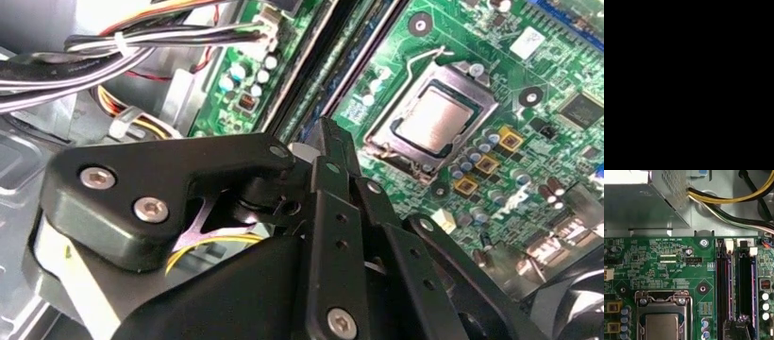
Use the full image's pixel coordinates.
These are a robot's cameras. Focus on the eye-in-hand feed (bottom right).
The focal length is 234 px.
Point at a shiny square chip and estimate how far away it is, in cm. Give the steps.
Location: (661, 331)
Edges: (644, 332), (678, 332)
Size in the image = 678 - 644 = 34 px
Real size: about 3.0 cm
Distance = focal length * real size / size in the image = 234 * 3.0 / 34 = 20.6 cm
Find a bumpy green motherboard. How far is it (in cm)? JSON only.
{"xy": [621, 265], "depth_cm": 22.0}
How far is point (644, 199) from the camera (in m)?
0.109
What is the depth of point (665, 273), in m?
0.222
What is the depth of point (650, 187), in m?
0.089
